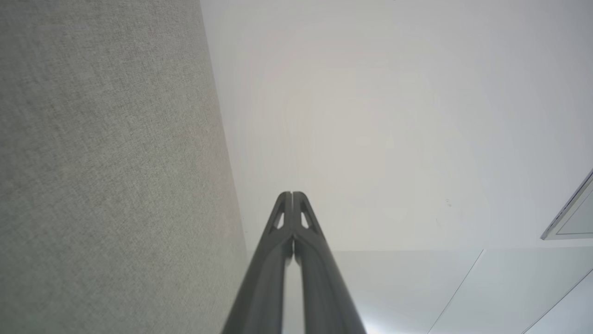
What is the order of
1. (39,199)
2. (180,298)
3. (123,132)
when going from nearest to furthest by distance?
(39,199)
(123,132)
(180,298)

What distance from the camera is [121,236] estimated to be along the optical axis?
16.8 centimetres

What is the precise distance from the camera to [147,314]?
19.0 cm

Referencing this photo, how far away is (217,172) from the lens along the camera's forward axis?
0.342 metres

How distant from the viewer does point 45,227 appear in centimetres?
12.0

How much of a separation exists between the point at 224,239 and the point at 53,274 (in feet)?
0.804

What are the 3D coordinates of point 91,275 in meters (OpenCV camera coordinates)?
(-0.135, 0.077, 0.145)

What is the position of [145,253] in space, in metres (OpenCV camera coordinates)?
(-0.127, 0.079, 0.191)

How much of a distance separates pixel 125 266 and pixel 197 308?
133mm

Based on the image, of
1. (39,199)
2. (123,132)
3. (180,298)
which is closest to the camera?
(39,199)

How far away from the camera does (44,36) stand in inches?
4.54

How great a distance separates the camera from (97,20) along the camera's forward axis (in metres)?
0.148

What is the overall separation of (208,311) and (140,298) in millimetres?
134

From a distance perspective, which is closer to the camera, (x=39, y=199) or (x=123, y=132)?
(x=39, y=199)

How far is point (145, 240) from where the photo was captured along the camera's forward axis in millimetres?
191

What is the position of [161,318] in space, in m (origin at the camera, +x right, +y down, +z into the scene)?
(-0.125, 0.148, 0.207)

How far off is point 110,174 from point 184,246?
11.7cm

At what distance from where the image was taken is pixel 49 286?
0.121 metres

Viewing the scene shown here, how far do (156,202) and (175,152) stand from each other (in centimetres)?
5.4

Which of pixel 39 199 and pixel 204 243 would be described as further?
pixel 204 243

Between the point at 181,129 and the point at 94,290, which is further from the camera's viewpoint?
the point at 181,129

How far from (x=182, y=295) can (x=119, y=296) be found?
0.084 metres

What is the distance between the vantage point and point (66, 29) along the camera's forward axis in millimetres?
127
